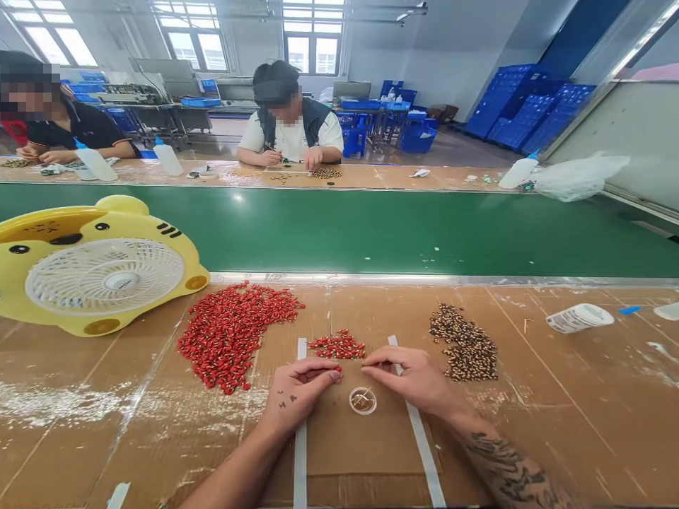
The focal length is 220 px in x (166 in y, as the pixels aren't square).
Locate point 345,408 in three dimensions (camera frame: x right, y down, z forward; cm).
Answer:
(0.7, 30.8, 33.9)

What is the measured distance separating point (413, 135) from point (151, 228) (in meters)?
4.41

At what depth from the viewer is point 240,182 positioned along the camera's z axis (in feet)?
3.15

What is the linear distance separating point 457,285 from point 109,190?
1435 mm

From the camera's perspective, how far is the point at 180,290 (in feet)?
1.40

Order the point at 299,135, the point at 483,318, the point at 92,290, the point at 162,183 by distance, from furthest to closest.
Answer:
the point at 299,135
the point at 162,183
the point at 483,318
the point at 92,290

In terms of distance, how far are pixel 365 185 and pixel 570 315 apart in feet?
2.82

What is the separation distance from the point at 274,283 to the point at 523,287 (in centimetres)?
60.6

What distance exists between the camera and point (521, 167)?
1074 millimetres

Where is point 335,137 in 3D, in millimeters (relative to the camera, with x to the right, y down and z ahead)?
(-28, -825, 1179)

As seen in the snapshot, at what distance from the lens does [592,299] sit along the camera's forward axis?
0.59 metres

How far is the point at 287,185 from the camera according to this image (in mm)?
979

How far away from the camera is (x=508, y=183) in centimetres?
113.2

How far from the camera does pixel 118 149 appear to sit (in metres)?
1.03

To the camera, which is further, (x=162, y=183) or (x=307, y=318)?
(x=162, y=183)

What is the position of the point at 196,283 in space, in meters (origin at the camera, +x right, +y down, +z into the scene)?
(-0.307, 0.084, 0.444)

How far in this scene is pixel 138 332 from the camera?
0.38 meters

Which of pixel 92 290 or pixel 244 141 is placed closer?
pixel 92 290

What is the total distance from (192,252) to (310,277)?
263 millimetres

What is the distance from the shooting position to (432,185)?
1.08 meters

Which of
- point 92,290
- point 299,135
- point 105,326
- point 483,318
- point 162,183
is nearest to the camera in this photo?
point 92,290

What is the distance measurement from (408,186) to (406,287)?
74.0cm
